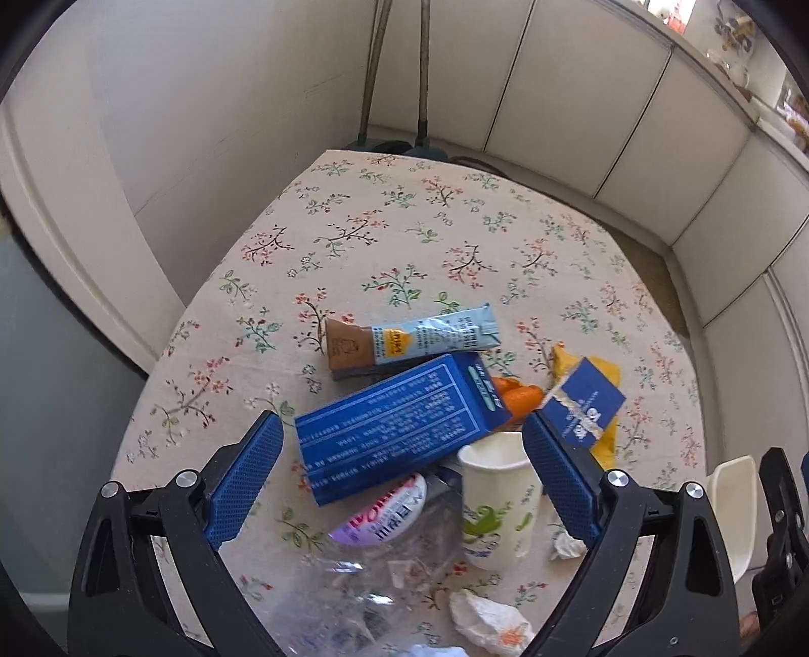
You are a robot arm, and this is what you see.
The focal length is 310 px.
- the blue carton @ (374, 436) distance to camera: 0.171 m
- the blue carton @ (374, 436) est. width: 0.056 m
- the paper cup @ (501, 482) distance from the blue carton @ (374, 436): 0.075 m
